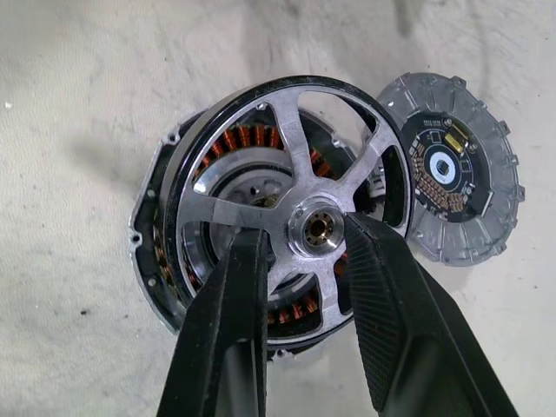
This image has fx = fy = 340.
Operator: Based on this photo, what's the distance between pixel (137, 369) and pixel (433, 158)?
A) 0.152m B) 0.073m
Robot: A) 0.152m
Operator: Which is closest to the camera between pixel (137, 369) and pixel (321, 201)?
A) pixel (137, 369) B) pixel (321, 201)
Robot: B) pixel (321, 201)
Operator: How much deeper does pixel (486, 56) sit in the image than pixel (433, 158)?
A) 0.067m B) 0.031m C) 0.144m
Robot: A) 0.067m
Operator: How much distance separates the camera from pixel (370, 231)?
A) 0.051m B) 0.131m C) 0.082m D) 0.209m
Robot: C) 0.082m
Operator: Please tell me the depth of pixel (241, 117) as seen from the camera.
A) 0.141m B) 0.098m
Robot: B) 0.098m
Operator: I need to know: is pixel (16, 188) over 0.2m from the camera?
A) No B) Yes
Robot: A) No
